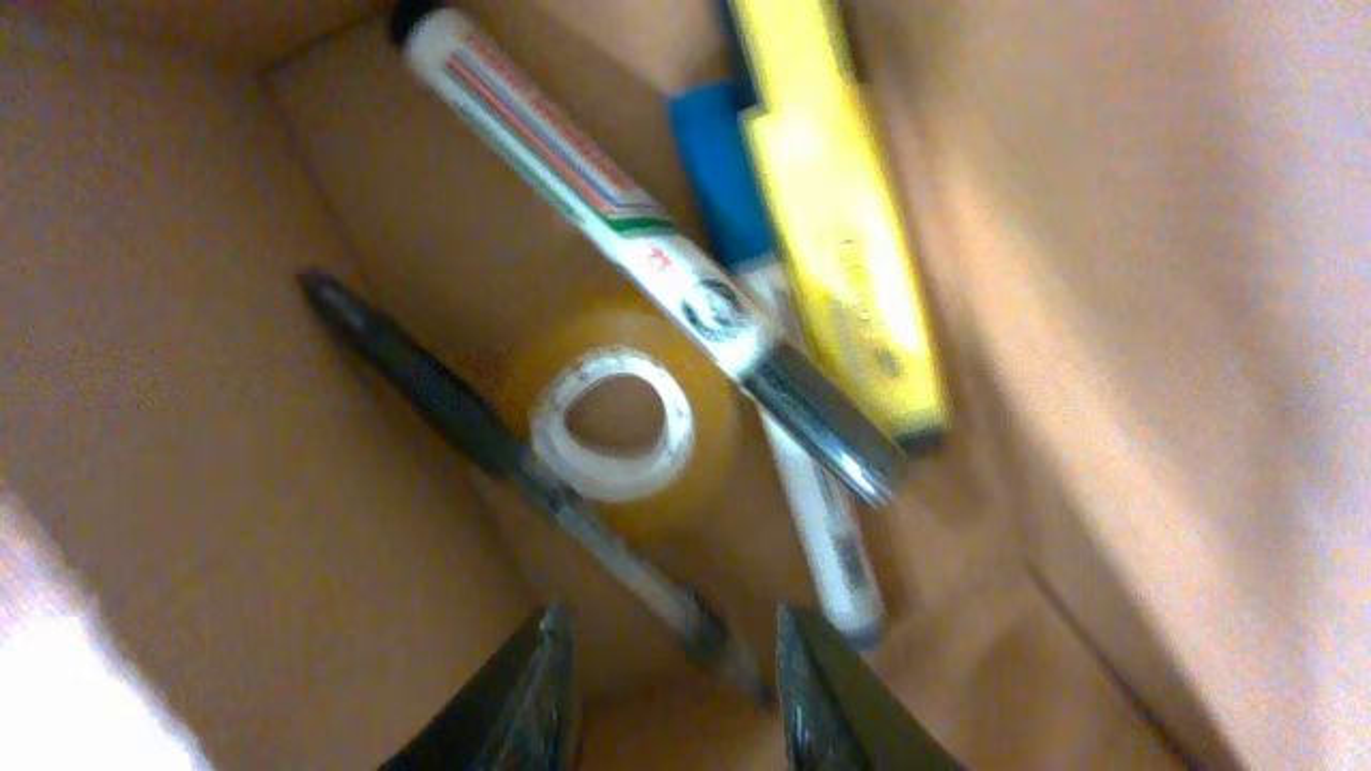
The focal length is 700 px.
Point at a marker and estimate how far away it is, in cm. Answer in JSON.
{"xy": [455, 56], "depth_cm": 14.4}
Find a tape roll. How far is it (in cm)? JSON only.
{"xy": [650, 482], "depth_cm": 17.6}
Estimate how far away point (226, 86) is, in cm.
14.0
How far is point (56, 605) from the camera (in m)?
0.079
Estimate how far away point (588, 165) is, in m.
0.147
